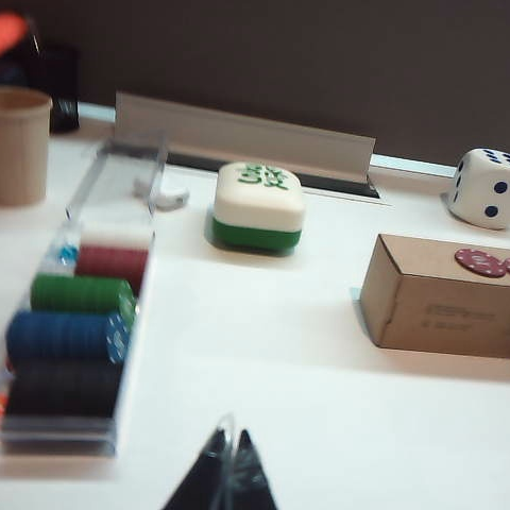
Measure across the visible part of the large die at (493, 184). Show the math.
Physical size ≈ 9.6 cm
Edges: (480, 225), (504, 153)
Apparent size = √((504 - 480)² + (225 - 153)²) = 76 px
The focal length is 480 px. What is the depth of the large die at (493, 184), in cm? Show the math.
Depth = focal length · physical size / apparent size = 480 · 9.6 / 76 = 60.6 cm
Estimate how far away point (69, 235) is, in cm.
42.0
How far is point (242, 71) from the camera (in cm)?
69.2
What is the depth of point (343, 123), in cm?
73.3
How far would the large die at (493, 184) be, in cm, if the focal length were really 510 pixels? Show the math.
Depth = focal length · physical size / apparent size = 510 · 9.6 / 76 = 64.4 cm
